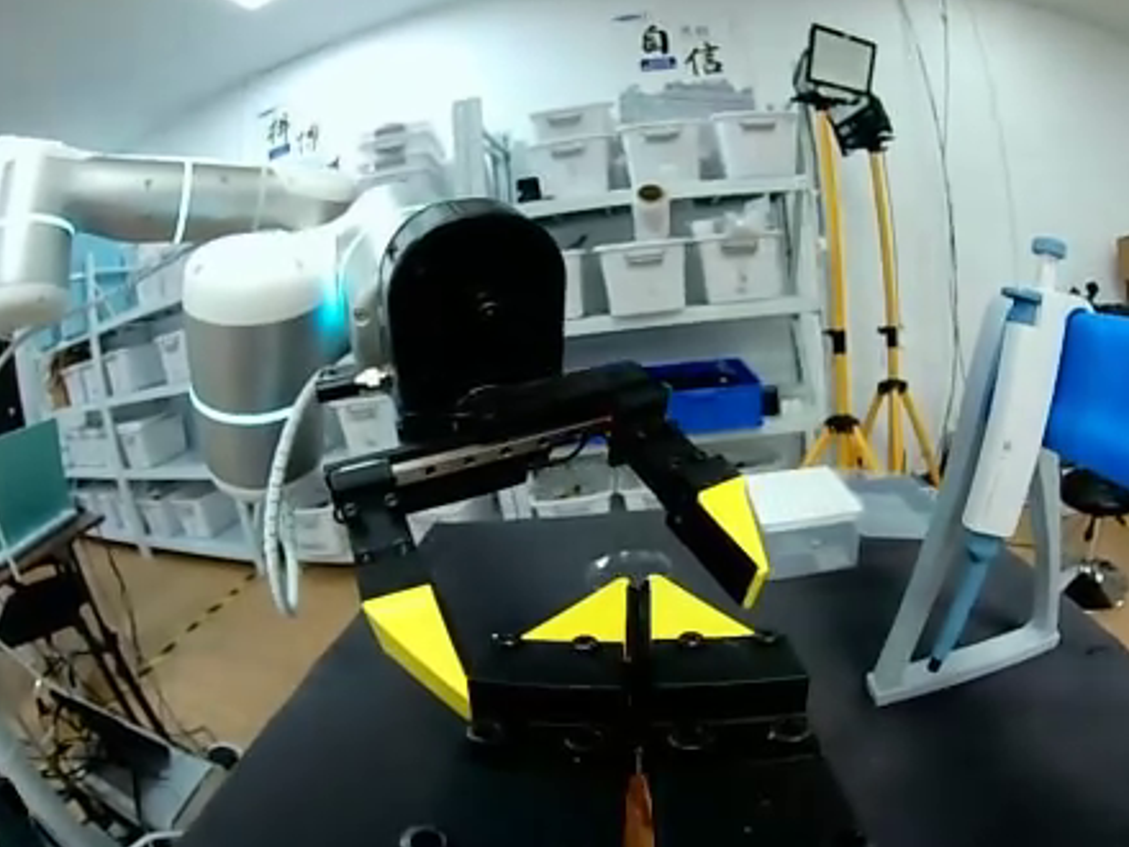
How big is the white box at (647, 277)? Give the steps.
True size ≈ 24.5 cm
Edge pixels: (606, 280), (682, 275)
Size in the image = √((682 - 606)² + (280 - 275)²) = 76 px
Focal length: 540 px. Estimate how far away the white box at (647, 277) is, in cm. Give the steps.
Depth = focal length · true size / size in the image = 540 · 24.5 / 76 = 174.1 cm
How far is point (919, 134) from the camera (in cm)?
209.8
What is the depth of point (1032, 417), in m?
0.20
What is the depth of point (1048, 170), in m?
2.09
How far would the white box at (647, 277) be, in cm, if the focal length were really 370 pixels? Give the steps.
Depth = focal length · true size / size in the image = 370 · 24.5 / 76 = 119.3 cm
